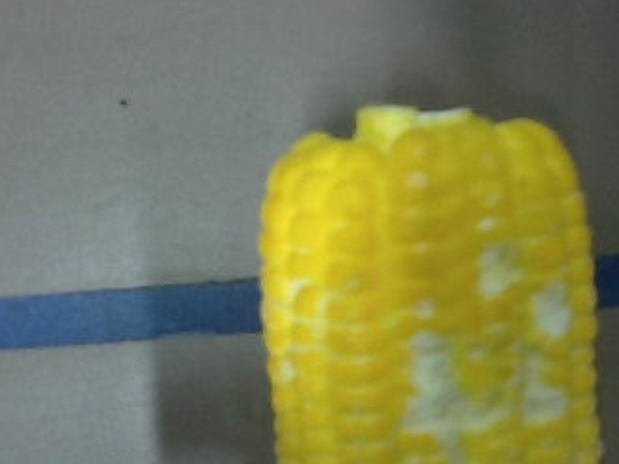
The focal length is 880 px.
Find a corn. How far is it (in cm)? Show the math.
Position in the image: (428, 267)
Edges: (273, 393), (593, 381)
Span in pixels = sqrt((593 - 273)^2 + (393 - 381)^2) = 320 px
Actual span: about 4.5 cm
Depth = focal length * actual span / span in pixels = 880 * 4.5 / 320 = 12.4 cm
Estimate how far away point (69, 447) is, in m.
0.170
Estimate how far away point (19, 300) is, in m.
0.168
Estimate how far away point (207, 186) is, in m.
0.166
